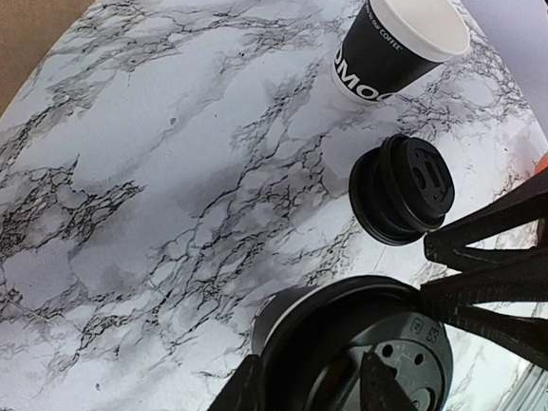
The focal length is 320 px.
1. how much do we translate the arm in the plane perpendicular to the gripper's axis to target the black lid at 401,182
[centimeters] Format: JSON Positive means left and up.
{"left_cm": -6.9, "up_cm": 0.0}
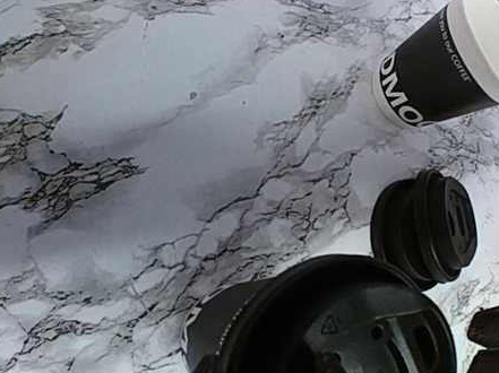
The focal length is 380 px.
2. how much do we translate the arm in the plane perpendicular to the gripper's axis to target the cup at 465,62
[centimeters] Format: JSON Count left and up as positive.
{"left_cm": -12.5, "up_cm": 6.1}
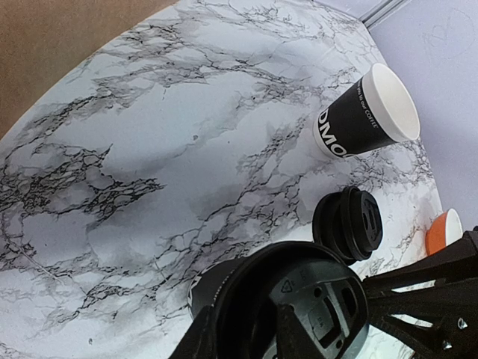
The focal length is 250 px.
3. how much do we translate the arm in the plane perpendicular to the gripper's axis to target the cup at 374,116
[centimeters] Format: JSON Count left and up as positive.
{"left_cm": -12.4, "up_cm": 5.7}
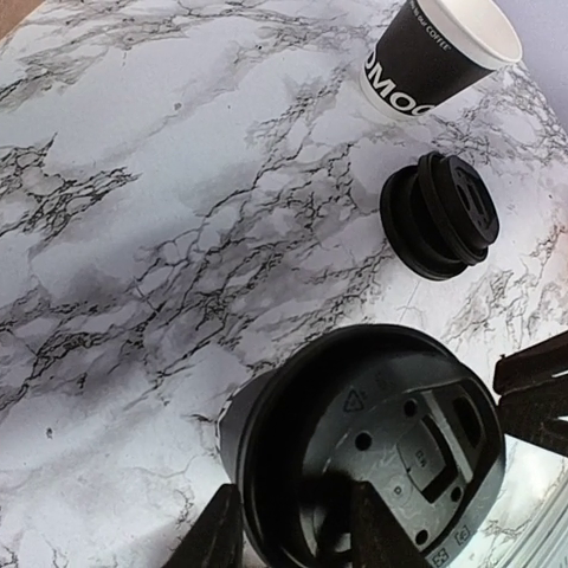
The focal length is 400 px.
4. how much do we translate the arm in the plane perpendicular to the gripper's axis to target the cup at 441,44
[centimeters] Format: JSON Positive means left and up.
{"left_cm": -9.3, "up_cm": 14.3}
